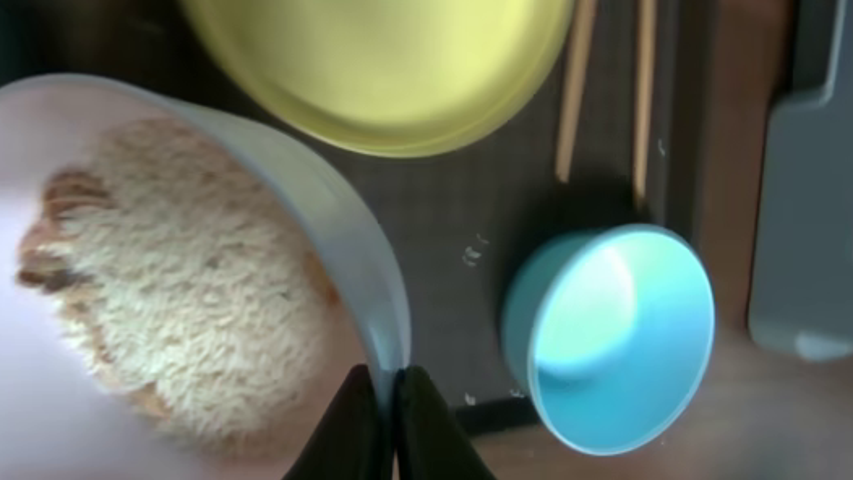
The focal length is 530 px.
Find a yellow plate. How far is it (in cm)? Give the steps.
Position in the image: (380, 18)
Edges: (200, 34), (563, 34)
Size in pixels = 563 − 200 = 363 px
Actual size ≈ 17.0 cm
Depth = focal length × actual size / size in pixels = 530 × 17.0 / 363 = 24.8 cm
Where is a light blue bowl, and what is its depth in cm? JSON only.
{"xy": [607, 328], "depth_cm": 32.1}
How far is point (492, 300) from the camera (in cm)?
29.2
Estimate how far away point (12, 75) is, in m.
0.202
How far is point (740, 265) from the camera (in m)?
0.358
